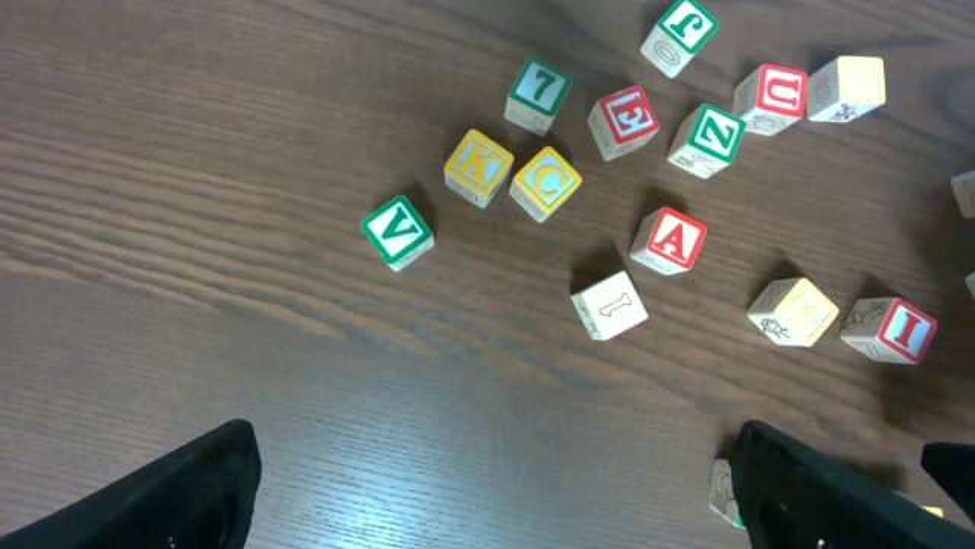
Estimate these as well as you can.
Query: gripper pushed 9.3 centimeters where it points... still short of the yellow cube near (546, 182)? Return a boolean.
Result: True
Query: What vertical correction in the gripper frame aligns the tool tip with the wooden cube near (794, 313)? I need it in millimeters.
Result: Move 73 millimeters down.
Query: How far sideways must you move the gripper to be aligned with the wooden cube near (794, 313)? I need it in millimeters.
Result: Close to 176 millimeters to the right.
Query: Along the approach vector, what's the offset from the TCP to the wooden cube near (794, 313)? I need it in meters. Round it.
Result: 0.18 meters along the approach axis.
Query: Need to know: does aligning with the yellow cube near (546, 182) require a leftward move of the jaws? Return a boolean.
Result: False
